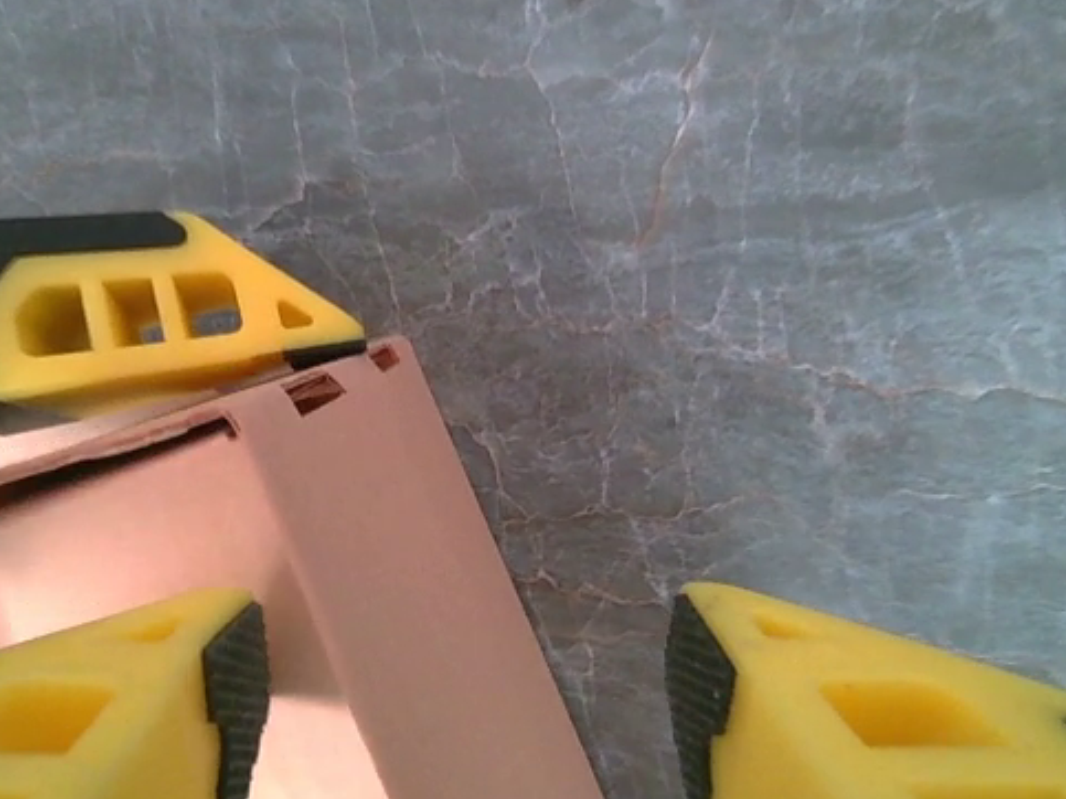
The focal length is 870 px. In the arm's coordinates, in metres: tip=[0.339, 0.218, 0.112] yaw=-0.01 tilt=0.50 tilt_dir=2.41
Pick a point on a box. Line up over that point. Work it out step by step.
Box: pixel (312, 491)
Spot straight below the gripper: (632, 415)
Offset right in the image ≈ -0.028 m
Offset up in the image ≈ 0.006 m (measured parallel to the ground, though from here the point appears below the landing spot)
Image right, in the arm's axes = (cos(yaw), sin(yaw)) = (cos(-0.01), sin(-0.01)) = (1.000, -0.010)
Image up, in the arm's axes = (-sin(yaw), cos(yaw)) = (0.010, 1.000)
Move = offset right · image right + offset up · image up = -0.028 · (1.000, -0.010) + 0.006 · (0.010, 1.000) = (-0.028, 0.006) m
New position = tip + move = (0.339, 0.218) + (-0.028, 0.006) = (0.311, 0.224) m
Distance to move = √((-0.028)² + 0.006²) = 0.029 m
Lined up before moving (within 0.02 m)? 0.029 ≥ 0.02, so no
